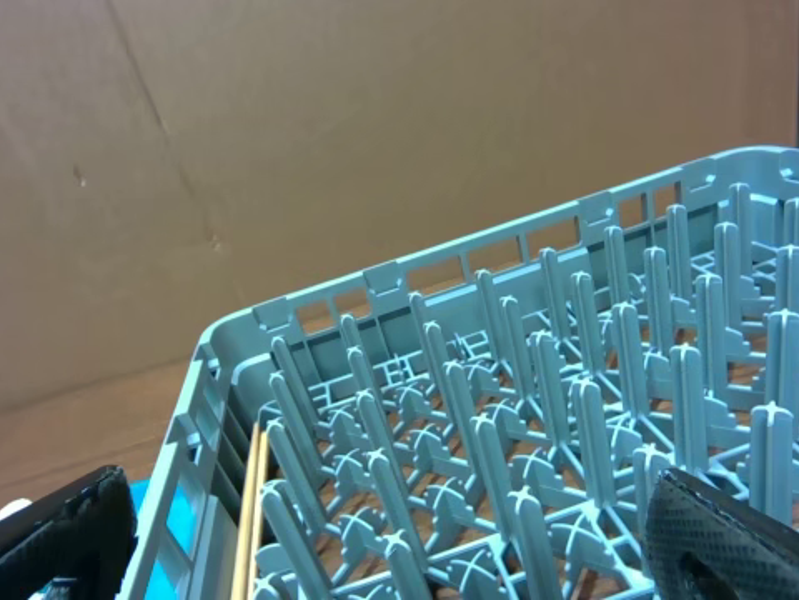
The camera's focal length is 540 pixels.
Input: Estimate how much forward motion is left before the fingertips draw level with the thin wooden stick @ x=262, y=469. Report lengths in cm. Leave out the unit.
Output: 20.2
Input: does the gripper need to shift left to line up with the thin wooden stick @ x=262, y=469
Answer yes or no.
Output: Yes
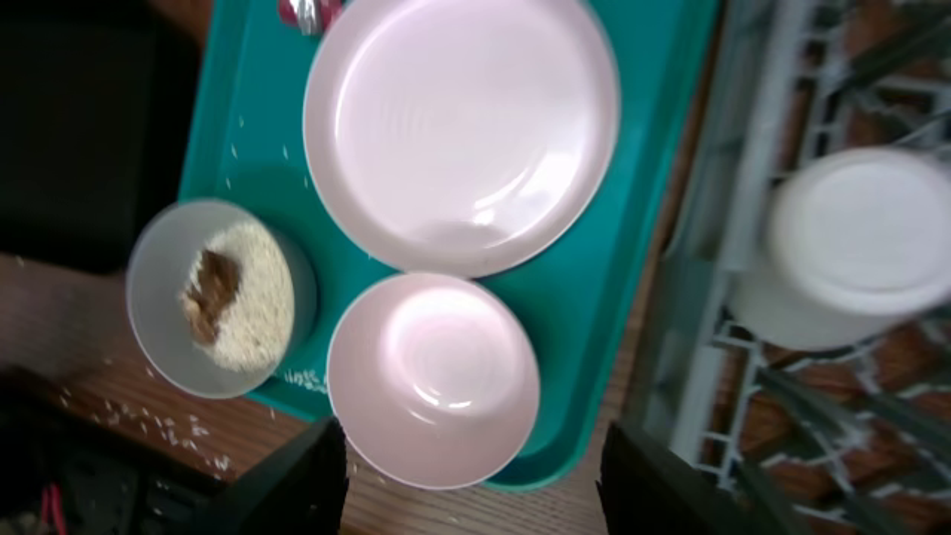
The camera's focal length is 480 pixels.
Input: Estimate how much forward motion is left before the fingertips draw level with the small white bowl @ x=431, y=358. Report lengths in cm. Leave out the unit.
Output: 18.1
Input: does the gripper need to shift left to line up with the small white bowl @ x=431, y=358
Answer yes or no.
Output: Yes
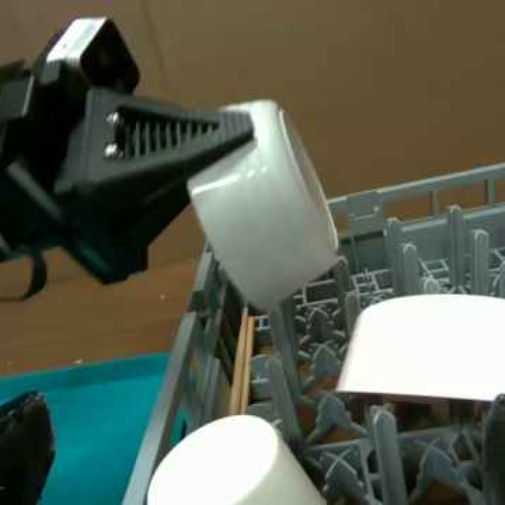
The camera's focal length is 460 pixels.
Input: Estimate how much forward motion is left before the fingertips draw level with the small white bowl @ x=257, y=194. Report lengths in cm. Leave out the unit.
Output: 11.0
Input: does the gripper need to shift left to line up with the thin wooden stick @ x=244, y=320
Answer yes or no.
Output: Yes
